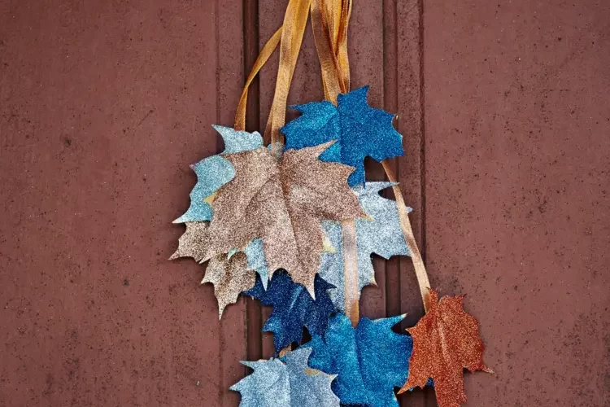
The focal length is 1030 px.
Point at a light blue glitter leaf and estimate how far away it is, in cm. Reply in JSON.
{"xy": [366, 241], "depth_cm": 76.3}
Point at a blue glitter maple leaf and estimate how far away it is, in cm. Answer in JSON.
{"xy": [346, 130], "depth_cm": 75.6}
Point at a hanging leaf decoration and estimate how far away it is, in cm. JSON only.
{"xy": [281, 208], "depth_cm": 74.1}
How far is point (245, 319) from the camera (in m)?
0.787
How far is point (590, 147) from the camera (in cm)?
80.2
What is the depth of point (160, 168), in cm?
79.7
